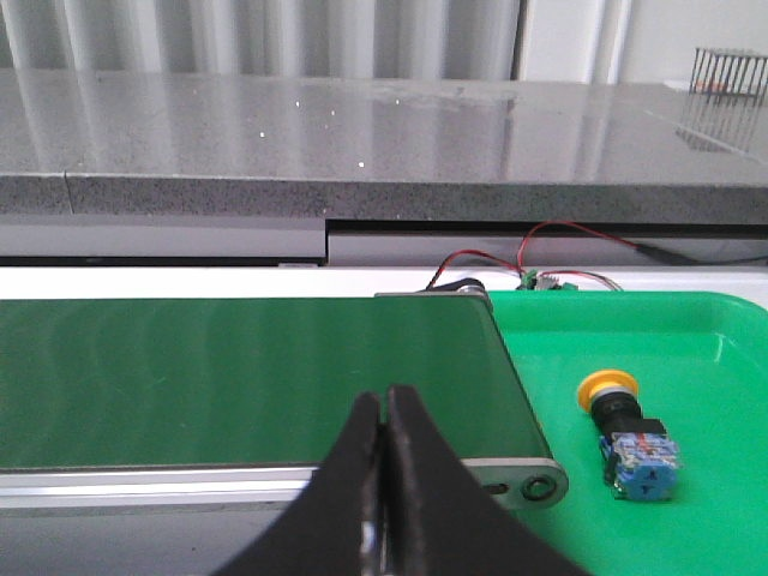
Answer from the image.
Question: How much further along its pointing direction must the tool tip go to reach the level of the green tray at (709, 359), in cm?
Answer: around 30.6 centimetres

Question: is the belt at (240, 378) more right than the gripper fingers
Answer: no

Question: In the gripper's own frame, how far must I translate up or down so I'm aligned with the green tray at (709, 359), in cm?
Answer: down: 14.9 centimetres

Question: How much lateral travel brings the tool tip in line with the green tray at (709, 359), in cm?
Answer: right: 24.5 centimetres

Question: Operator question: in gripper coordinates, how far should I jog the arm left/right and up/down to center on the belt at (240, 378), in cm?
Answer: left: 7.8 centimetres / down: 9.1 centimetres

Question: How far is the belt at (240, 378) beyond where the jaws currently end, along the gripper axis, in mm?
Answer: around 176 millimetres

